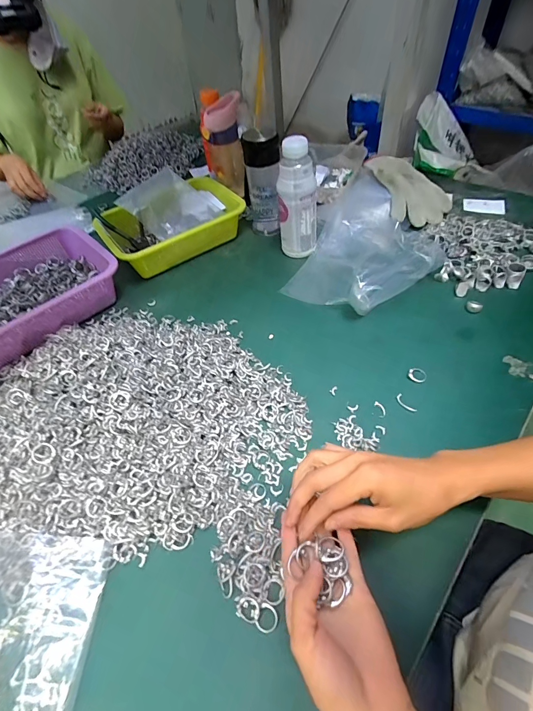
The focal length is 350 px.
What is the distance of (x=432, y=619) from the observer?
32.0 centimetres

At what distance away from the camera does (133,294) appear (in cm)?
64.1

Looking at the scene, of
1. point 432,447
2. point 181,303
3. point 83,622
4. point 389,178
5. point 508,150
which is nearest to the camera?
point 83,622

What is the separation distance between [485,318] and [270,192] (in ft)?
1.424

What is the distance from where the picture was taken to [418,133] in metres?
1.523

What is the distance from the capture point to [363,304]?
1.786 ft

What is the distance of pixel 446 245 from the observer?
0.637 meters

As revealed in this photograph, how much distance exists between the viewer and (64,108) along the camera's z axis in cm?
96.3

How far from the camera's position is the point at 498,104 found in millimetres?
1424

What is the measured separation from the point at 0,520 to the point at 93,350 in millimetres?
217

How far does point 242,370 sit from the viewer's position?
0.497 metres

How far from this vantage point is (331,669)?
0.754ft

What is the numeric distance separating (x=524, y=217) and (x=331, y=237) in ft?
1.217

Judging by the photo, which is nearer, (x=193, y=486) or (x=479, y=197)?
(x=193, y=486)

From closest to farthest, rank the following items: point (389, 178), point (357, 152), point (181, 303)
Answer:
point (181, 303)
point (389, 178)
point (357, 152)

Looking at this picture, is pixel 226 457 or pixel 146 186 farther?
pixel 146 186

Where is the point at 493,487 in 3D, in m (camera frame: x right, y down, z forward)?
(0.186, 0.108, 0.286)

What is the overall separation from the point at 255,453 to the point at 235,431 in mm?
38

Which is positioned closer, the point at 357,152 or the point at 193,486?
the point at 193,486

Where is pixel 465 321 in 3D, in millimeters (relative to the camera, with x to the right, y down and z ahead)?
(301, -51, 528)

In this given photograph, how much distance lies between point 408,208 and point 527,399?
1.385 feet

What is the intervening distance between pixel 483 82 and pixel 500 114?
154 mm

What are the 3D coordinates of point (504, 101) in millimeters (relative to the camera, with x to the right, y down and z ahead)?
(959, -1025, 1409)
